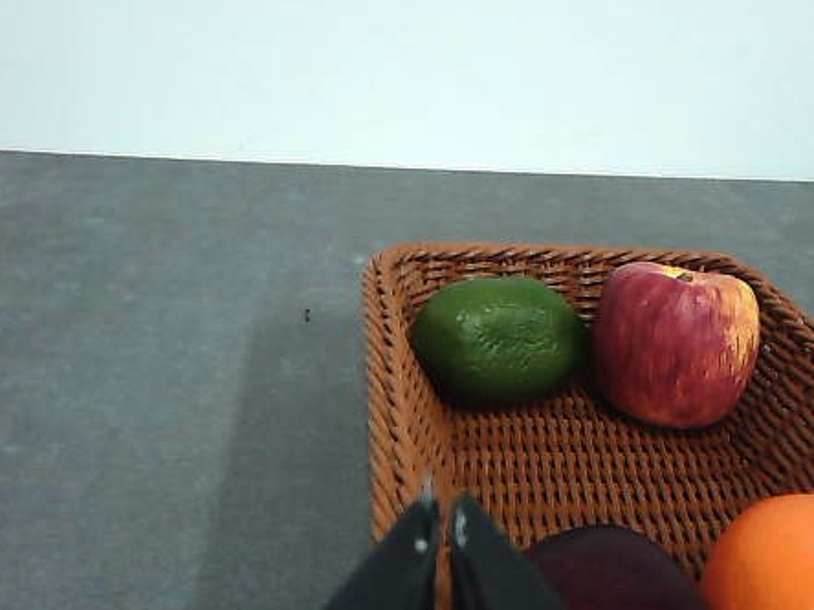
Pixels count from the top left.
Give me the range from the camera to the red apple at 677,334. Report lengths in mm.
approximately 341 mm
Give me the range from the camera to the basket at 560,462. Report lengths in mm.
approximately 350 mm
Give me the range from the camera to the green lime at 494,341. Report lengths in mm.
approximately 354 mm
100 mm of clearance, enough for the red apple at 677,334? Return a boolean.
true
